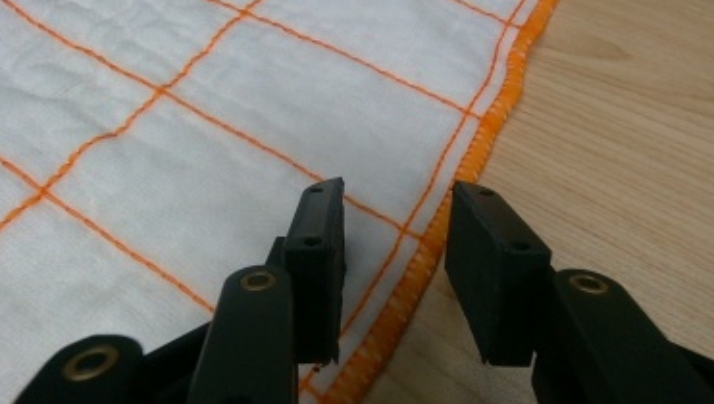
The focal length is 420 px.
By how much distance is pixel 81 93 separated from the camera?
134mm

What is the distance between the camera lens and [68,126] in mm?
128

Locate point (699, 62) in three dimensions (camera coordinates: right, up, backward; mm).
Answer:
(121, 49, -147)

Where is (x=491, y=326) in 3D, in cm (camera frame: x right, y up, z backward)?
(2.4, -2.2, -7.4)

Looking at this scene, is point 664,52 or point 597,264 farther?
point 664,52

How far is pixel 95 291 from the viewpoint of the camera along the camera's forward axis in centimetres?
10.5

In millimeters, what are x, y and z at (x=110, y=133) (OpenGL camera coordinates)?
(-76, 21, -128)

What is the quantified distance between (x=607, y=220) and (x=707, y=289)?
0.029m

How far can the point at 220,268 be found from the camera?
0.109 metres

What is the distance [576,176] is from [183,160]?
11.7 centimetres

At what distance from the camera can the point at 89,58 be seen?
5.55 inches

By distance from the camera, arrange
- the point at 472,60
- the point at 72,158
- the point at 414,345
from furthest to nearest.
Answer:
the point at 472,60 → the point at 72,158 → the point at 414,345

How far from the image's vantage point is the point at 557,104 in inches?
5.39

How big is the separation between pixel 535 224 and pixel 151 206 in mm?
108

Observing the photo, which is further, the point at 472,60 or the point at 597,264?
the point at 472,60

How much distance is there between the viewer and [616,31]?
0.503 feet

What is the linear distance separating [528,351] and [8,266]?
126 mm

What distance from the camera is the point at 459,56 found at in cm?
14.5

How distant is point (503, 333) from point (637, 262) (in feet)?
0.211

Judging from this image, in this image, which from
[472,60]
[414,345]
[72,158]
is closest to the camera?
[414,345]

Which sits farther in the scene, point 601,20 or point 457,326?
point 601,20

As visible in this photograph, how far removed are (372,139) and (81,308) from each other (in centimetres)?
9.0

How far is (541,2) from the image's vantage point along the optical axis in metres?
0.159
